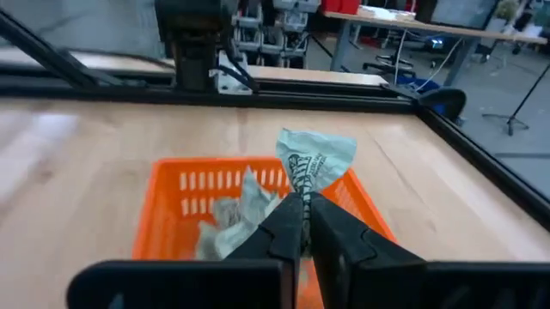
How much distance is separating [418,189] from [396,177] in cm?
2.7

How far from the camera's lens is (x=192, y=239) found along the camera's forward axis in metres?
0.22

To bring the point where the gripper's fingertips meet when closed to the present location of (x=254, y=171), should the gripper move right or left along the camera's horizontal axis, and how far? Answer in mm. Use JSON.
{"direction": "left", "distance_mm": 29}

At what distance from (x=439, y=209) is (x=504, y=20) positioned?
2544 mm

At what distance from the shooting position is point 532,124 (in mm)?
2709

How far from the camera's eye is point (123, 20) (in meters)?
2.95

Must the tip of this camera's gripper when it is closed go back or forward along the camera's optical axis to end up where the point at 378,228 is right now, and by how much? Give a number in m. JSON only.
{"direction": "forward", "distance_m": 0.074}

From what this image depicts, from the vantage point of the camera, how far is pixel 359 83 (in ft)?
1.76

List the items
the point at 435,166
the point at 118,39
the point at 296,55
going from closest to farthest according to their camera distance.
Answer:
the point at 435,166, the point at 296,55, the point at 118,39

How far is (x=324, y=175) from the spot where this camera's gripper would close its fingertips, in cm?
1.6

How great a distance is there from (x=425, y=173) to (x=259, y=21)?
176.2 centimetres

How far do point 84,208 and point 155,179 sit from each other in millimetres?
93

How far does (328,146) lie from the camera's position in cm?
12.3

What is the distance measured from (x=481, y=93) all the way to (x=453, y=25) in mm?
1801

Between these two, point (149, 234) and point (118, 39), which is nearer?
point (149, 234)

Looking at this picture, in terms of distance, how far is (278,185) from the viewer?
0.23m

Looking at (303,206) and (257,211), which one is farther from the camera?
(257,211)

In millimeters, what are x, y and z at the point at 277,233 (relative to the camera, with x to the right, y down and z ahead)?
(0, 20, 71)

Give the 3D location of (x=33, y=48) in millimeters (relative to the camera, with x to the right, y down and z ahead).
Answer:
(-285, -126, 324)

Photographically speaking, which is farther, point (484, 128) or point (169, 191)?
point (484, 128)

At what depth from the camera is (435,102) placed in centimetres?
45.8

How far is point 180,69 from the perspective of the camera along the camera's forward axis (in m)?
0.37

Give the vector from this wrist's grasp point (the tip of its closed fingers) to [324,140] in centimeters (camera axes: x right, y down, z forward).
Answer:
(1.0, -2.5, 1.5)

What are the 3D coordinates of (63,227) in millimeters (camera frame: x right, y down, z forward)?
(-165, 55, 213)

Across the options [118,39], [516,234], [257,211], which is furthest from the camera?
[118,39]

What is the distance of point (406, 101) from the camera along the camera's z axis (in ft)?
1.53

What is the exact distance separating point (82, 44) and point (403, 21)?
2.97 metres
